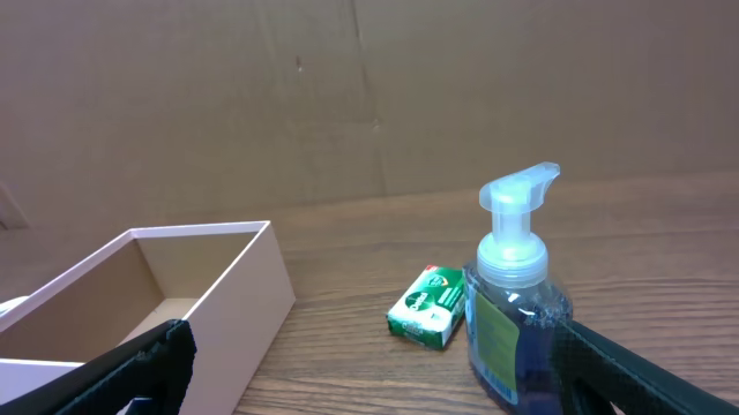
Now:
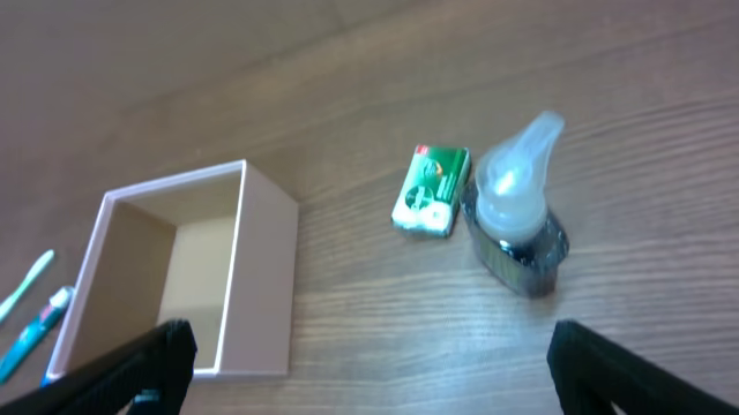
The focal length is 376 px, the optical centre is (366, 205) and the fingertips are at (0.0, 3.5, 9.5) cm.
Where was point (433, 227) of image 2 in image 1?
[429, 328]
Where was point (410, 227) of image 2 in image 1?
[404, 323]
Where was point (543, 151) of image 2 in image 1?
[540, 183]
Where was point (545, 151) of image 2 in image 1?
[542, 183]
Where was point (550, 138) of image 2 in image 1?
[547, 176]
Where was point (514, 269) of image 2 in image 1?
[512, 333]
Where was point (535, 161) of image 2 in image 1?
[532, 191]
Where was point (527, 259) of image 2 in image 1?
[529, 309]
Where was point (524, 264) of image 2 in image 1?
[526, 314]
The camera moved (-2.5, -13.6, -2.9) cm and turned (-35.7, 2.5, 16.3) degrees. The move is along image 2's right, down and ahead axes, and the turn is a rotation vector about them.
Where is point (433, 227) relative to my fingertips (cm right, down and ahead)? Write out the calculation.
Same point in image 1: (429, 328)
Lens distortion: small
Without the rotation = (429, 328) rotated by (35.7, -2.5, -16.3) degrees = (410, 68)
Shift in y = 68 - 227 = -159 px
Pixels from centre = 68 - 205 = -137 px
Depth = (focal length * move down - pixels from centre * move ahead) / shift = (376 * (-13.6) - (-137) * (-2.9)) / (-159) = (-5113.6 - 397.3) / (-159) = -5510.9 / (-159) = 34.7 cm
Right of the camera = (x - centre x) * depth / focal length = (433 - 366) * 34.7 / 376 = 6.2 cm
Down from the camera = (y - centre y) * depth / focal length = (227 - 205) * 34.7 / 376 = 2.0 cm
From the fingertips = (right, down, depth) - fingertips = (6.2, 2.0, 34.7) - (0.0, 3.5, 9.5) = (6.2, -1.5, 25.2) cm
Is that point where the fingertips would close? no
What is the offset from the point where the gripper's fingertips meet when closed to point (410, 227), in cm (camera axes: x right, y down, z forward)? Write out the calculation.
Same point in image 1: (404, 323)
Lens distortion: small
Without the rotation = (404, 323) rotated by (35.7, -2.5, -16.3) degrees = (385, 71)
Shift in y = 71 - 227 = -156 px
Pixels from centre = 71 - 205 = -134 px
Depth = (focal length * move down - pixels from centre * move ahead) / shift = (376 * (-13.6) - (-134) * (-2.9)) / (-156) = (-5113.6 - 388.6) / (-156) = -5502.2 / (-156) = 35.3 cm
Right of the camera = (x - centre x) * depth / focal length = (410 - 366) * 35.3 / 376 = 4.1 cm
Down from the camera = (y - centre y) * depth / focal length = (227 - 205) * 35.3 / 376 = 2.1 cm
From the fingertips = (right, down, depth) - fingertips = (4.1, 2.1, 35.3) - (0.0, 3.5, 9.5) = (4.1, -1.4, 25.8) cm
Is that point where the fingertips would close? no
